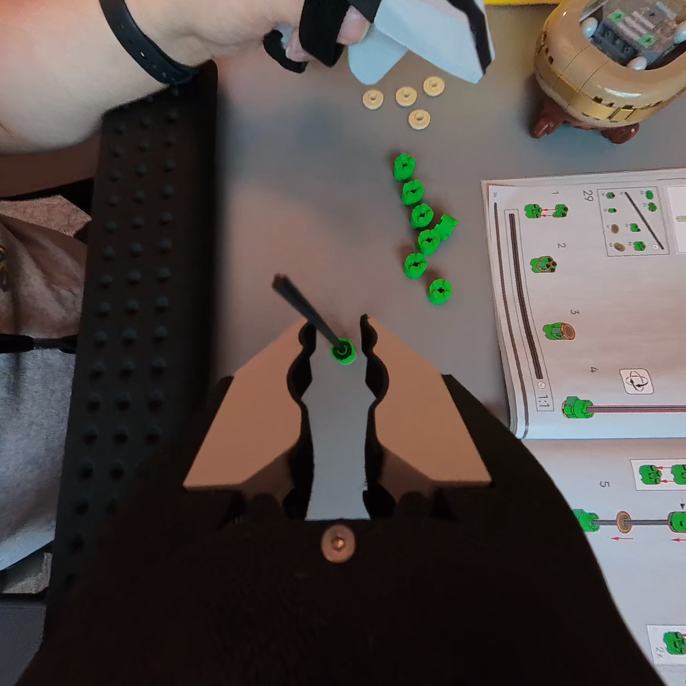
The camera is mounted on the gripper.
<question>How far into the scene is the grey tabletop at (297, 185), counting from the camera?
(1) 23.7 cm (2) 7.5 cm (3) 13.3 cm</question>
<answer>1</answer>
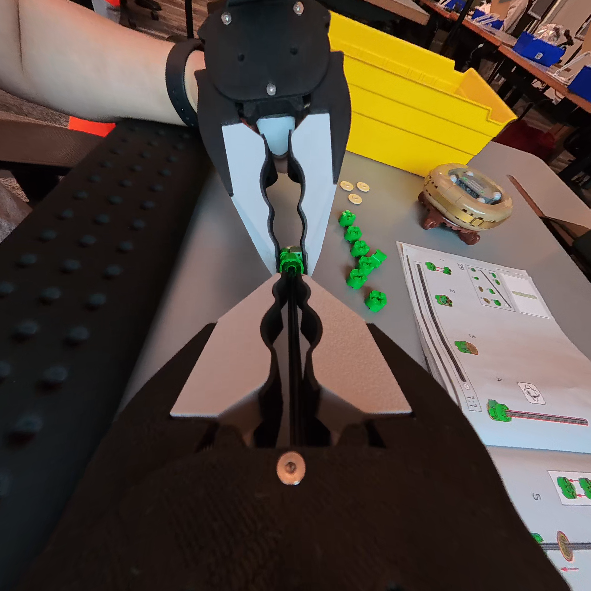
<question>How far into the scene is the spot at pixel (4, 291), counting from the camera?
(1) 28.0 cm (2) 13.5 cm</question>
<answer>2</answer>
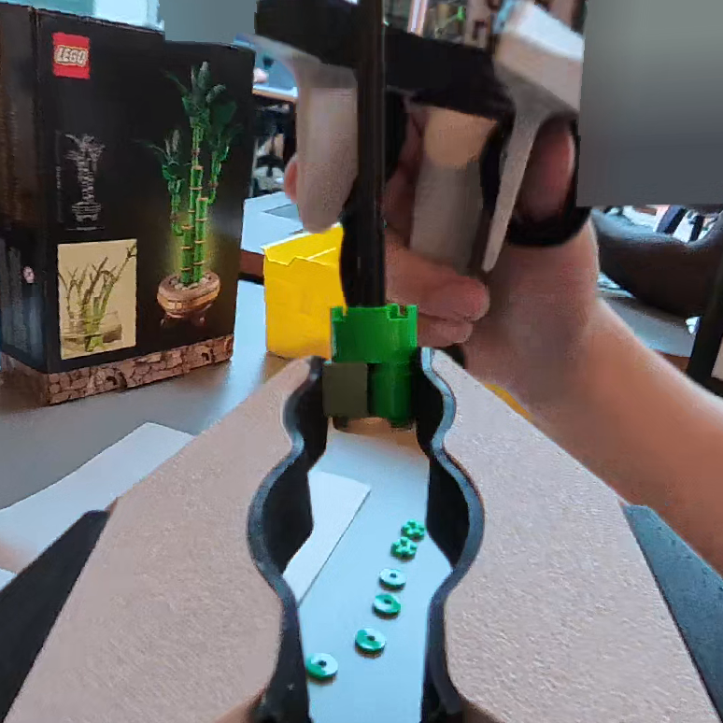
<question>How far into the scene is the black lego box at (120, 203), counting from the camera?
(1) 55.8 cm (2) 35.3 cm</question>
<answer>1</answer>
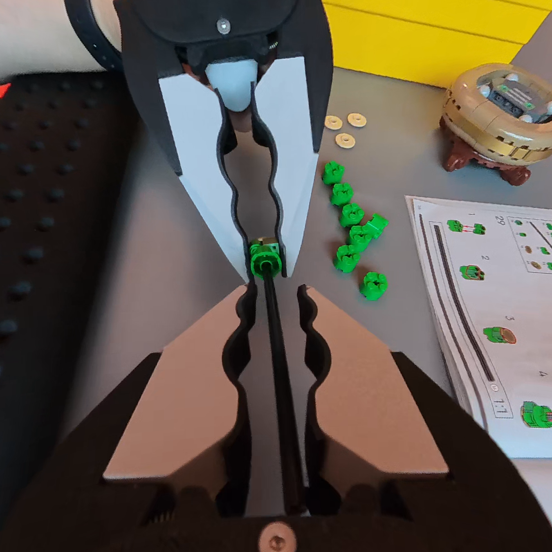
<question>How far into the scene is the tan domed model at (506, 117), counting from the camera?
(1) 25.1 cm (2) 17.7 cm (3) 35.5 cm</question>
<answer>1</answer>
